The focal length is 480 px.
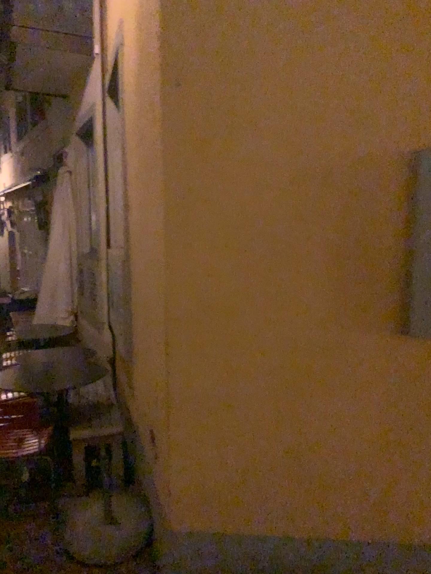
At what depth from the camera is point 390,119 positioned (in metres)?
1.78

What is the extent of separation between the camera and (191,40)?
1810 mm

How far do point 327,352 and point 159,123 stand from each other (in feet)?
3.72

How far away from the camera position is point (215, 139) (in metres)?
1.85

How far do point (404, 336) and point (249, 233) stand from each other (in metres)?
0.74

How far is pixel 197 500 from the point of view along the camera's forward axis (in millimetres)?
2053

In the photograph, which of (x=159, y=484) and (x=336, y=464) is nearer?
(x=336, y=464)

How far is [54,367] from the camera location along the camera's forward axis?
3.65m

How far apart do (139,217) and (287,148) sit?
134 centimetres

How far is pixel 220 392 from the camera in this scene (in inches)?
78.0

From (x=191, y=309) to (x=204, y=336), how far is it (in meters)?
0.12

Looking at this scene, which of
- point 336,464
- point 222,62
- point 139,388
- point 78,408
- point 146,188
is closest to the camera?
point 222,62

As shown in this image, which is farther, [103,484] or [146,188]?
[103,484]

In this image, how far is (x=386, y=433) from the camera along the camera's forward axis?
1939 mm

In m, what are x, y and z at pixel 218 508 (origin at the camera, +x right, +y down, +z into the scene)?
(0.01, 0.99, 2.05)

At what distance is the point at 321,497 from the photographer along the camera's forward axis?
78.7 inches

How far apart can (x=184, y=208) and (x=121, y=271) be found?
150cm

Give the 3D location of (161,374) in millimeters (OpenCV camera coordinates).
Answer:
(-230, 408, 2068)

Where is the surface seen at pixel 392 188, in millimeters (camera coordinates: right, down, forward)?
(681, -353, 1815)

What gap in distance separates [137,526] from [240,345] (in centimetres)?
127

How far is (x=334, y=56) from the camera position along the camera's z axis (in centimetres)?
177

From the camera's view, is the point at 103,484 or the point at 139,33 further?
the point at 103,484

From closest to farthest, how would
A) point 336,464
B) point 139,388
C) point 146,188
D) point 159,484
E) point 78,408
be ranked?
point 336,464 → point 159,484 → point 146,188 → point 139,388 → point 78,408
